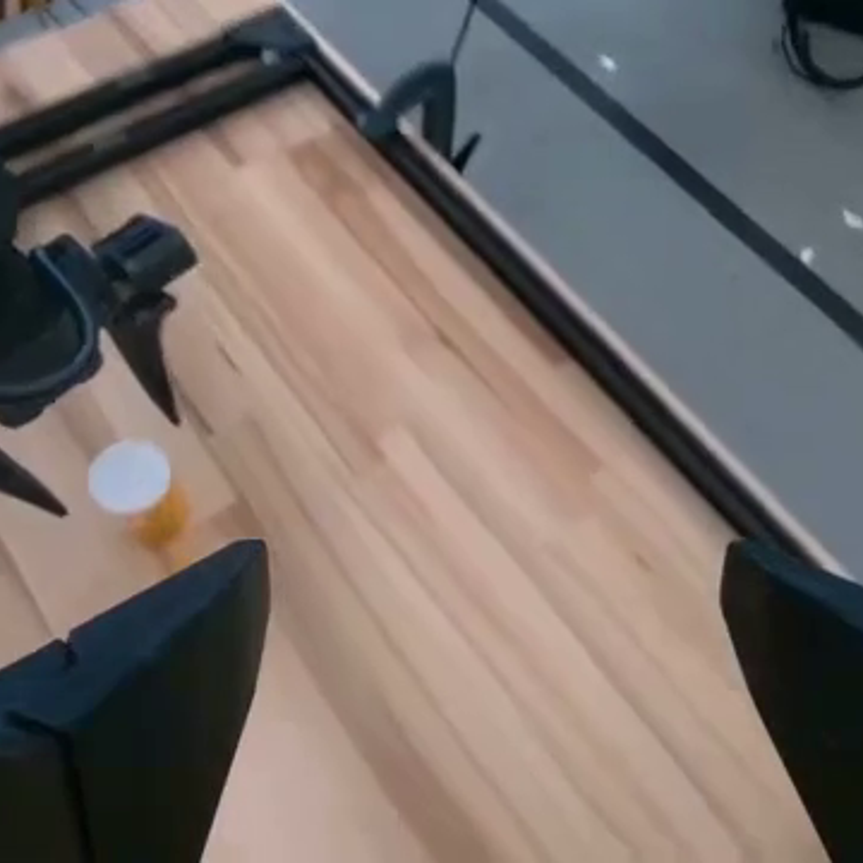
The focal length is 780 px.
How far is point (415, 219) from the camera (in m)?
0.623
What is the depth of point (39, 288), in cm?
30.3
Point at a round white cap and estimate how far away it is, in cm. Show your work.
Location: (128, 475)
Edge pixels: (89, 478), (169, 478)
Size in the image = 169 − 89 = 80 px
Physical size ≈ 4.4 cm
Depth = focal length × physical size ÷ size in the image = 780 × 4.4 ÷ 80 = 42.9 cm
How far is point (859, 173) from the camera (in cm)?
184.4
